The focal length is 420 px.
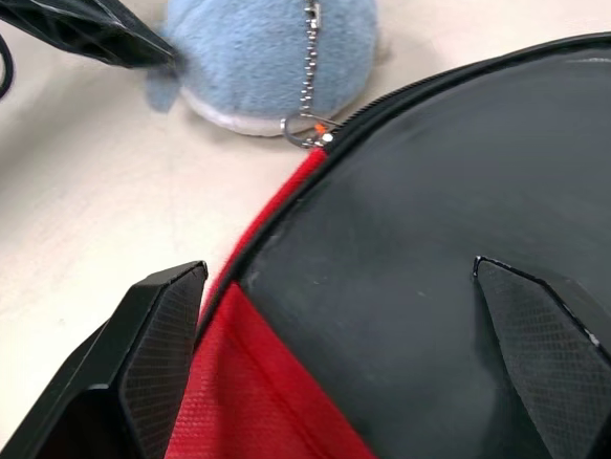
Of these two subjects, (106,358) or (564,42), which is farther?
(564,42)

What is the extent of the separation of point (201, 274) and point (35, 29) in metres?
0.122

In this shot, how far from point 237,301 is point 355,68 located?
9.5cm

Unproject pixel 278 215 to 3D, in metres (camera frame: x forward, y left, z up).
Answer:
(0.119, 0.008, 0.004)

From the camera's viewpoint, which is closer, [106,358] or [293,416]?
[106,358]

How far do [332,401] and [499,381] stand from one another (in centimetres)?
3.9

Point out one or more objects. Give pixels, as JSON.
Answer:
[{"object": "short bead chain", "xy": [309, 62]}]

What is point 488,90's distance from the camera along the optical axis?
0.133 m

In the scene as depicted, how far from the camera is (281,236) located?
0.116 meters

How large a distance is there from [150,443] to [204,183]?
11.5 centimetres

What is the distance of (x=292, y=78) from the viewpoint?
5.74 inches

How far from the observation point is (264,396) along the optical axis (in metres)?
0.098

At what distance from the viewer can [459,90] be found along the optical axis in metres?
0.134

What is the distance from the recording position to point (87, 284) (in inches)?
6.12

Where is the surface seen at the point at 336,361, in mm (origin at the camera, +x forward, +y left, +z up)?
(101, -8, -32)

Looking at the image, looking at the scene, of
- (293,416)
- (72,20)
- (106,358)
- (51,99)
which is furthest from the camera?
(51,99)

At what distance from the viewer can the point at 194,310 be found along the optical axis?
0.307 ft

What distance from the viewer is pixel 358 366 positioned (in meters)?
0.100
